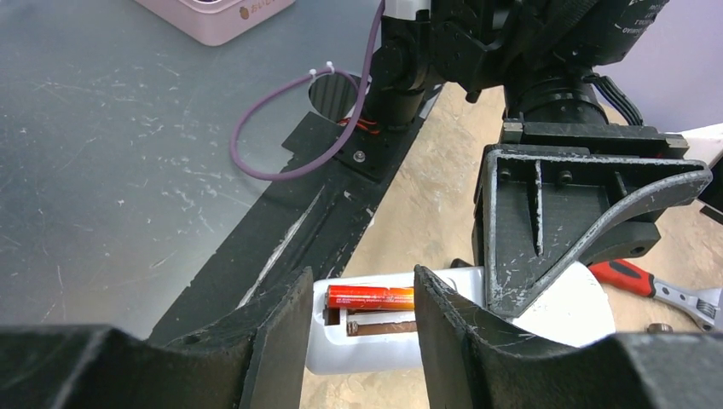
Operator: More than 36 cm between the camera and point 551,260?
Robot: No
